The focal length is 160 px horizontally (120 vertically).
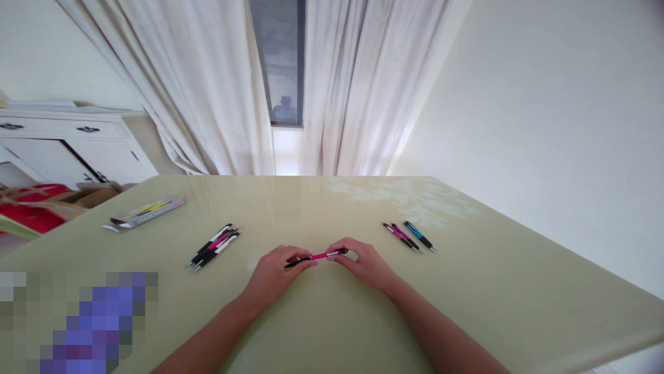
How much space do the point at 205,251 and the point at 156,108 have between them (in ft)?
4.04

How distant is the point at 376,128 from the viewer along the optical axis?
4.867 feet

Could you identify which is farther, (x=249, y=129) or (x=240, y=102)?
(x=249, y=129)

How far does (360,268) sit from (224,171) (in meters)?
1.51

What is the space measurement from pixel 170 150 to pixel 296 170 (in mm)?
961

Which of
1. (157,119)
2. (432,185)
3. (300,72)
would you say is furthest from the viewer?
(300,72)

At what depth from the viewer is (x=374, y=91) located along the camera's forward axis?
1257 millimetres

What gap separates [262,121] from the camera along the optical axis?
1.24m

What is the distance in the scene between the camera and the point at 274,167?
1.60m

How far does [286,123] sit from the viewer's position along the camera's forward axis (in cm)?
148.8

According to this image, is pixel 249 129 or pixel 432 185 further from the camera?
pixel 249 129

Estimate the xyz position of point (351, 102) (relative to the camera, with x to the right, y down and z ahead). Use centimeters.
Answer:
(18.8, -79.9, 123.2)

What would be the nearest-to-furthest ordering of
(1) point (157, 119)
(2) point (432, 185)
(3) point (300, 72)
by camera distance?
1. (2) point (432, 185)
2. (1) point (157, 119)
3. (3) point (300, 72)

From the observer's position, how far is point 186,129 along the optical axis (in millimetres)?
1127

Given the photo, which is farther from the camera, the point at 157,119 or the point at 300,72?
the point at 300,72

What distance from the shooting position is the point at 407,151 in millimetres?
1665

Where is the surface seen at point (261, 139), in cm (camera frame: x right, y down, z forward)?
(-53.6, -45.5, 131.9)

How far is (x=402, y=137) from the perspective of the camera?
1575 mm

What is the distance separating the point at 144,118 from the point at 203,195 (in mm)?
893

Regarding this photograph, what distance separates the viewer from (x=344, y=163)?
164.3 centimetres

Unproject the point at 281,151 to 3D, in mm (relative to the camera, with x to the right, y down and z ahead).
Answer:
(-425, -374, 1498)

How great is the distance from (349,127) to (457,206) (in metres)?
1.11

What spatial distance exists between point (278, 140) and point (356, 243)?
1378 millimetres
